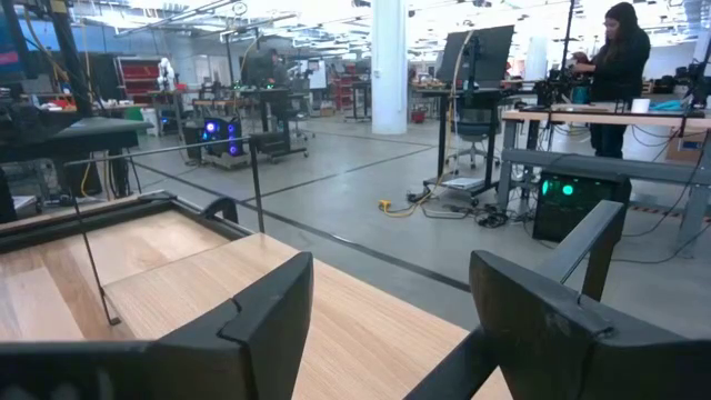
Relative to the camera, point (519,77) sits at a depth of 3.07 m.
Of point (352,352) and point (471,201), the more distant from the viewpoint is point (471,201).
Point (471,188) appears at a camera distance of 3.16 m.
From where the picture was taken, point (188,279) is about 0.40 m away.
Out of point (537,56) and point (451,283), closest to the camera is point (451,283).
